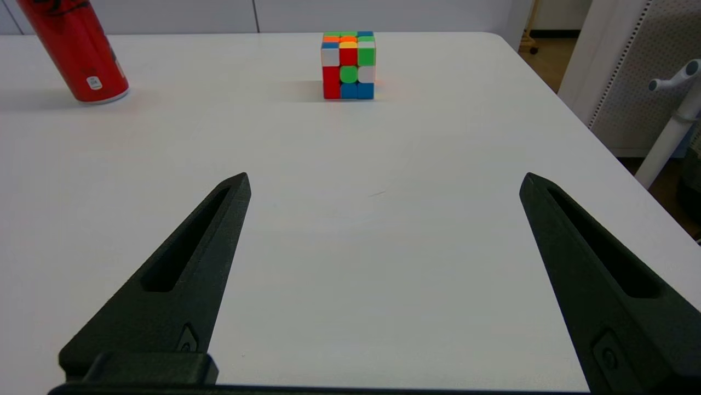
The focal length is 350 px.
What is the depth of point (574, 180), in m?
0.316
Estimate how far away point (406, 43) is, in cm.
59.6
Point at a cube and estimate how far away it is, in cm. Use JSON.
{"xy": [349, 47], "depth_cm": 39.5}
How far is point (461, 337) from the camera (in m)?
0.213
